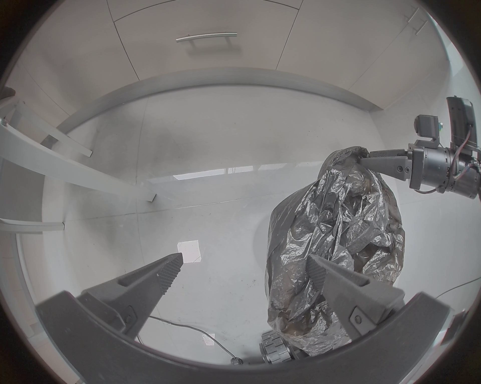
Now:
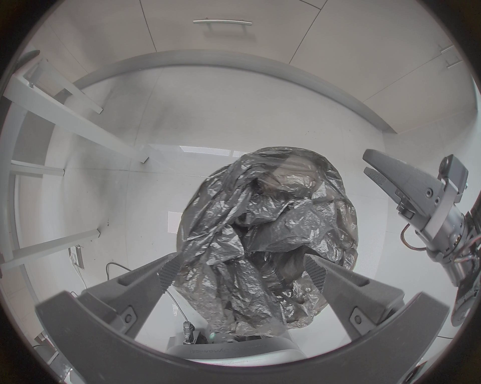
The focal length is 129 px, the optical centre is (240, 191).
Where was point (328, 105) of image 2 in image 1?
[317, 101]
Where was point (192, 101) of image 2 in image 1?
[188, 125]
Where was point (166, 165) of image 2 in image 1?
[178, 199]
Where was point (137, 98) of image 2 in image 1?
[127, 134]
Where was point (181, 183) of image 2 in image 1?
[199, 215]
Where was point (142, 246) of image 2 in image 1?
[171, 291]
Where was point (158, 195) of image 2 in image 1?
[177, 233]
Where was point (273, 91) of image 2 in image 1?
[265, 100]
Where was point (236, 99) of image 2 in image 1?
[232, 115]
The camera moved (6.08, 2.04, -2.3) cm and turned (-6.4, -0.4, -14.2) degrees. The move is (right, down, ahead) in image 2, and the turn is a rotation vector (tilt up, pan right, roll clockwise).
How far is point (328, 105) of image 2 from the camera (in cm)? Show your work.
Match in image 1: (317, 101)
Lens distortion: too large to triangulate
Depth ≈ 45.6 cm
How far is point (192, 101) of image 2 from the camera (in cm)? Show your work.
Match in image 1: (188, 125)
Lens distortion: too large to triangulate
Depth ≈ 36.9 cm
